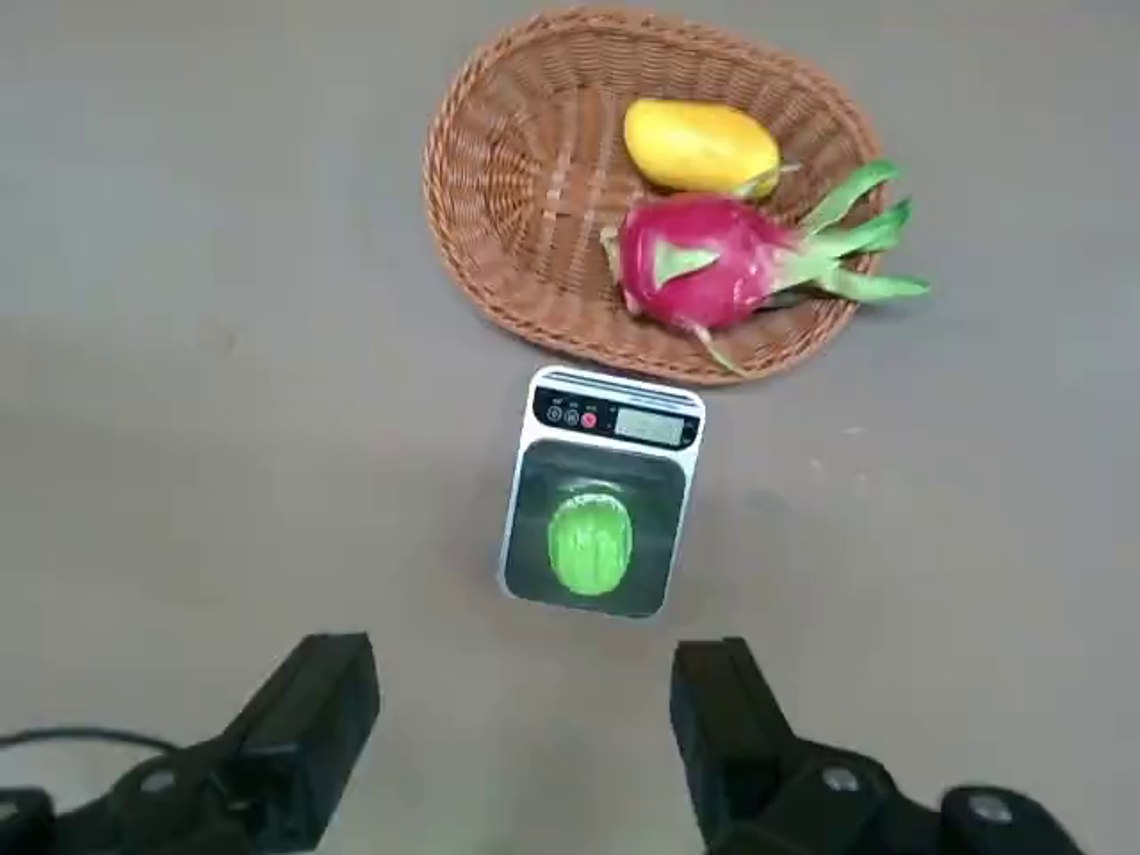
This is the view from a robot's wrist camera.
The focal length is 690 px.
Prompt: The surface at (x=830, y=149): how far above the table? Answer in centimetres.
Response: 4.0

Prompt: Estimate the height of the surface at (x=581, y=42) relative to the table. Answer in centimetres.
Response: 5.5

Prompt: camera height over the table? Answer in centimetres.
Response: 59.2

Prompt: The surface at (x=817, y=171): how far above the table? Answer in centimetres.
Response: 2.3

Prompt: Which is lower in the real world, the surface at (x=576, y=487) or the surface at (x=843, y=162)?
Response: surface at (x=576, y=487)

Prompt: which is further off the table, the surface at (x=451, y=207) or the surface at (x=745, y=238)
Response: surface at (x=745, y=238)

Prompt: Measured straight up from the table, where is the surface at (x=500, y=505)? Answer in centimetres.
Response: 0.0

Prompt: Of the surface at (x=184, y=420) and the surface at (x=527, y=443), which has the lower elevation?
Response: surface at (x=184, y=420)

